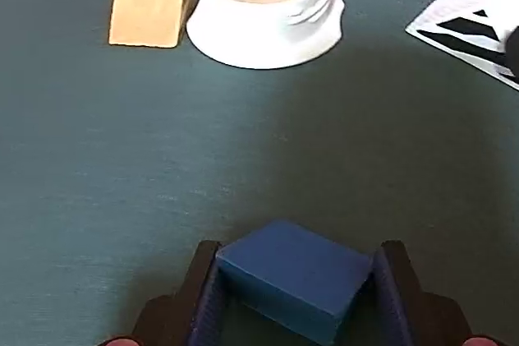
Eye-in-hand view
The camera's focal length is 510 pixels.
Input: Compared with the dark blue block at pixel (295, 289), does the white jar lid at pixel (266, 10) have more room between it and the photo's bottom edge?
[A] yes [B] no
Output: A
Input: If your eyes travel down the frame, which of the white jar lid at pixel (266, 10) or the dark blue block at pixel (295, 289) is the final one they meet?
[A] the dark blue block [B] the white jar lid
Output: A
